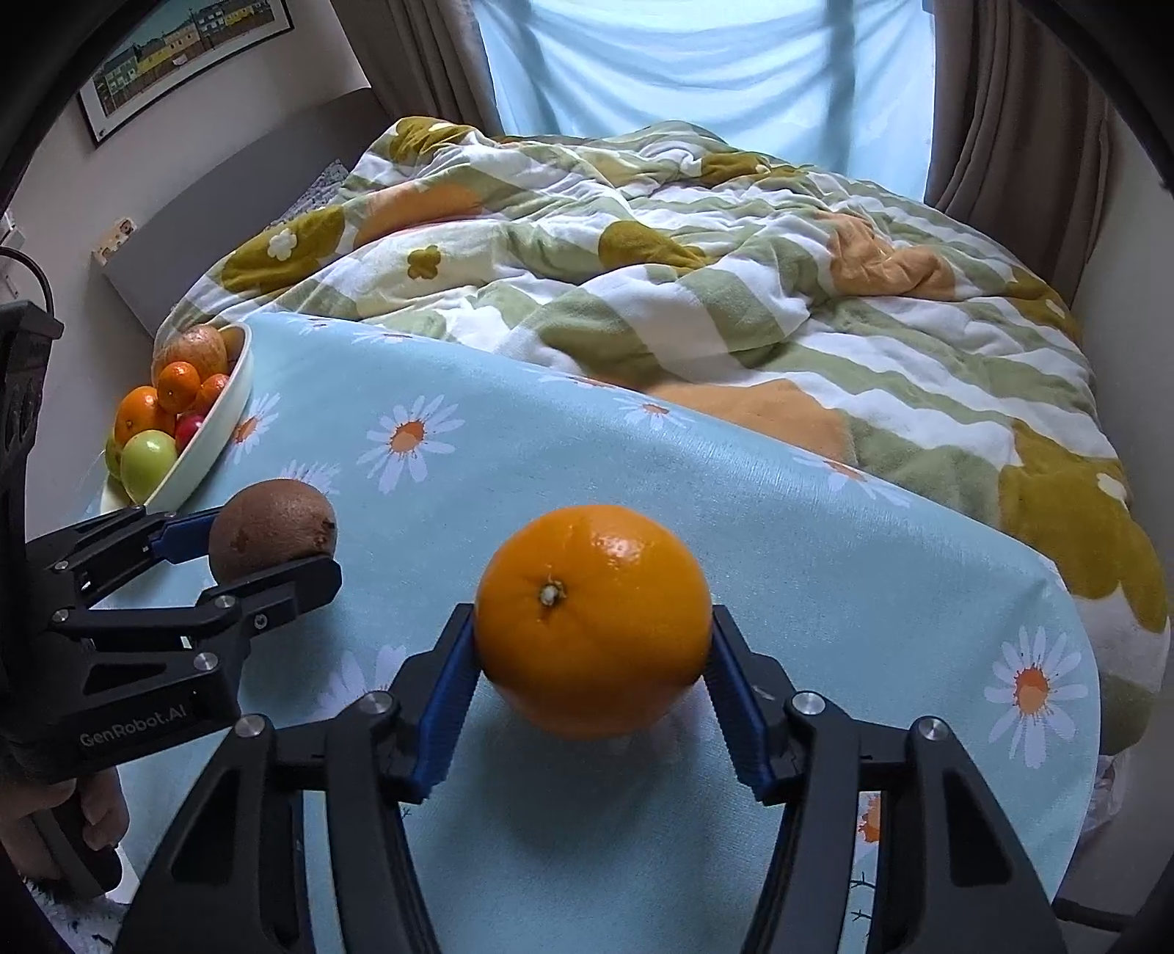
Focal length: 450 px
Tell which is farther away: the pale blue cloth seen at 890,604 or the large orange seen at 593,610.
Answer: the pale blue cloth
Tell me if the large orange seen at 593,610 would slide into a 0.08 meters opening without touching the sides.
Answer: yes
